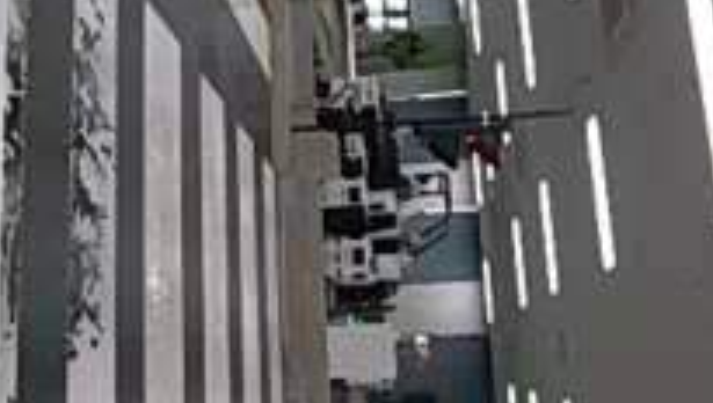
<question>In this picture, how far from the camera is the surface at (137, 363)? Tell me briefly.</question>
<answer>Roughly 294 cm.</answer>
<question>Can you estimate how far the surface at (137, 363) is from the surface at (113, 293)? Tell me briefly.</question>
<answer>It's about 37 cm.</answer>
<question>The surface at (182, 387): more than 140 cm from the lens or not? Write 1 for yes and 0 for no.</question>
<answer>1</answer>
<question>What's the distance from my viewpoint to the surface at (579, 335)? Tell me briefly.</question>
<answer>Maybe 771 cm.</answer>
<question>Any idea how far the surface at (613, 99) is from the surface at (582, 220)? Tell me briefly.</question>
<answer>~156 cm</answer>
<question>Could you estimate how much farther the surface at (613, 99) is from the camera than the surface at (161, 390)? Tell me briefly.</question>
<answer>The surface at (613, 99) is 284 cm farther back.</answer>
